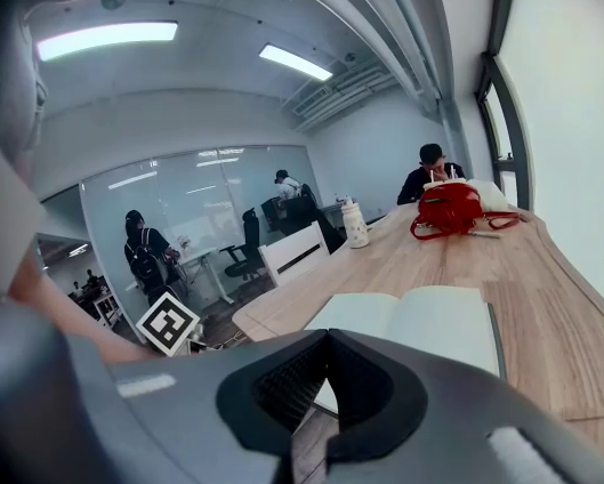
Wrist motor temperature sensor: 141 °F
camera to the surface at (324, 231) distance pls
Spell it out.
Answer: One hundred forty-two centimetres.
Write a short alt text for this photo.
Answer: A gripper reaches over a wooden table in an office-like room with people in the background.
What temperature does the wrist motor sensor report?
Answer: The wrist motor sensor reports 141 °F.
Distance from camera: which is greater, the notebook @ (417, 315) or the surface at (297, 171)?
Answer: The surface at (297, 171).
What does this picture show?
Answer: A wide-angle view over a gripper shows a wooden table with a notebook, a red bag and a pale bottle, in a room where several people are standing or sitting.
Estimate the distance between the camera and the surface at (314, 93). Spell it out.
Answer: Two hundred seventy-one centimetres.
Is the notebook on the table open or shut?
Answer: The notebook is open.
